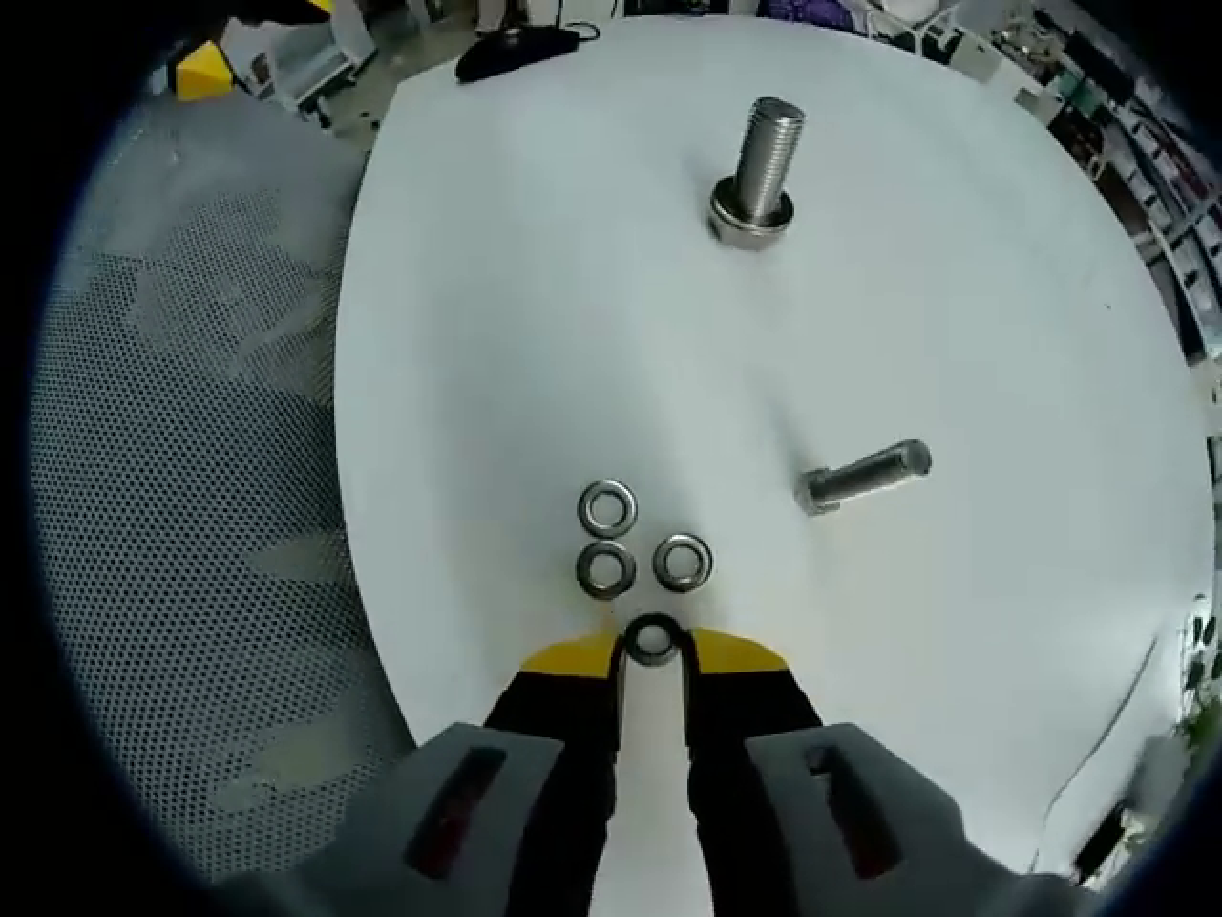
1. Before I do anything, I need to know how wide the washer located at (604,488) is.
0.7 inches.
